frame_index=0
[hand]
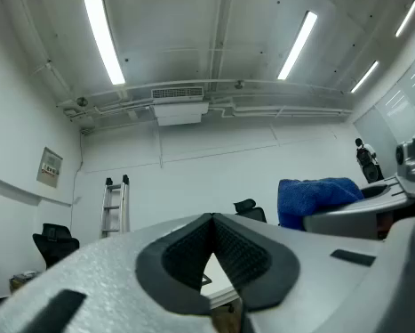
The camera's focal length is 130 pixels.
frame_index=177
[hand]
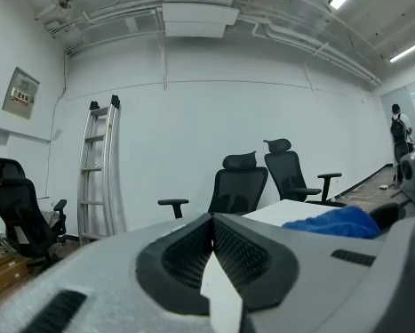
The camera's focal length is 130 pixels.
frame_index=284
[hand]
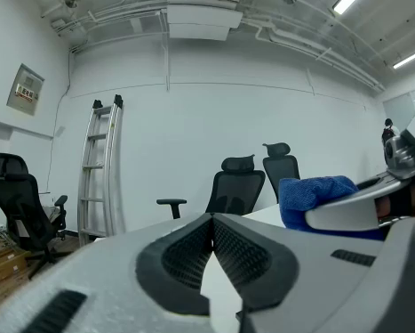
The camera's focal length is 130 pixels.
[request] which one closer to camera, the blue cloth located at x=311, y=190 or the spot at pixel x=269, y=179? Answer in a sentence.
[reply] Comparing how far the blue cloth located at x=311, y=190 and the spot at pixel x=269, y=179 are from the camera, the nearer is the blue cloth located at x=311, y=190.
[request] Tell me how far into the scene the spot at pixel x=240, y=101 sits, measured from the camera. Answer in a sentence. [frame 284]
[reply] Seen from the camera, the spot at pixel x=240, y=101 lies at a depth of 1.79 m.
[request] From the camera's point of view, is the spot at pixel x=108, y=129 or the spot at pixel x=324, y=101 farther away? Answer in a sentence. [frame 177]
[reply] For the spot at pixel x=324, y=101 versus the spot at pixel x=108, y=129, the deeper object is the spot at pixel x=324, y=101.
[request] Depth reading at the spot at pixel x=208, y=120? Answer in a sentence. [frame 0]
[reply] In camera coordinates, the spot at pixel x=208, y=120 has a depth of 3.14 m.
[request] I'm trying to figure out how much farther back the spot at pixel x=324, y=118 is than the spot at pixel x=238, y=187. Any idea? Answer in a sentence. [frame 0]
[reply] Along the optical axis, the spot at pixel x=324, y=118 is offset behind the spot at pixel x=238, y=187 by 1.11 m.
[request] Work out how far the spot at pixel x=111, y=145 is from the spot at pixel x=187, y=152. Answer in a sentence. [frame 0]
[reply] The actual distance between the spot at pixel x=111, y=145 and the spot at pixel x=187, y=152 is close to 1.77 m.
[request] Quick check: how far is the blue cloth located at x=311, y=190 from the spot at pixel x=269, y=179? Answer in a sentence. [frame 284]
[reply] Going straight from the blue cloth located at x=311, y=190 to the spot at pixel x=269, y=179 covers 1.21 m.
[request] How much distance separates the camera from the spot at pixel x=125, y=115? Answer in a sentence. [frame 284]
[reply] The spot at pixel x=125, y=115 has a depth from the camera of 1.61 m.
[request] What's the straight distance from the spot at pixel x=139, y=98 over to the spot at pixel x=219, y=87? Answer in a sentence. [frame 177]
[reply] The real-world distance between the spot at pixel x=139, y=98 and the spot at pixel x=219, y=87 is approximately 1.17 m.
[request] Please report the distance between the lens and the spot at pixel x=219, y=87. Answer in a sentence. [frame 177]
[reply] The spot at pixel x=219, y=87 lies at roughly 1.73 m from the camera.
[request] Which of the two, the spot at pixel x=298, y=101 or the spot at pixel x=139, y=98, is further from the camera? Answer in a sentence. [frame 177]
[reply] Of the spot at pixel x=298, y=101 and the spot at pixel x=139, y=98, the more distant from the viewpoint is the spot at pixel x=298, y=101.
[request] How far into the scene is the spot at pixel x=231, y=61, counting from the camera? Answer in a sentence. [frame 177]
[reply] The camera sees the spot at pixel x=231, y=61 at a depth of 1.75 m.
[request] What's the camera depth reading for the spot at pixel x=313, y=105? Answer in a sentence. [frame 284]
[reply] The distance from the camera to the spot at pixel x=313, y=105 comes out to 1.94 m.
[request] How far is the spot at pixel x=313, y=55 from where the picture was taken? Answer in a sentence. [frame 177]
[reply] Looking through the camera, the spot at pixel x=313, y=55 is about 1.98 m away.
